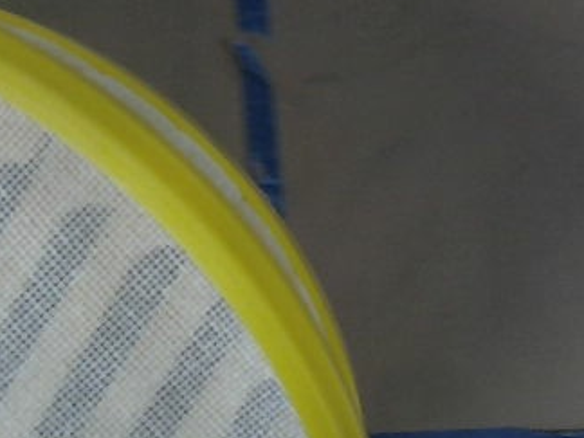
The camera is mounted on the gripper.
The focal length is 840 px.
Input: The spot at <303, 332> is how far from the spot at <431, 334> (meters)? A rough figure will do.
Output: 0.15 m
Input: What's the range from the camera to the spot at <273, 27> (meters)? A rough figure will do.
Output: 0.26 m
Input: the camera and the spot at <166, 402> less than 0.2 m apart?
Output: Yes
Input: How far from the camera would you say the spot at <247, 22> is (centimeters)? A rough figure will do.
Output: 26 cm
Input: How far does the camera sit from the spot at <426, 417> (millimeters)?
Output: 264 mm
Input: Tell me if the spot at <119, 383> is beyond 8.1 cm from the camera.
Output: Yes
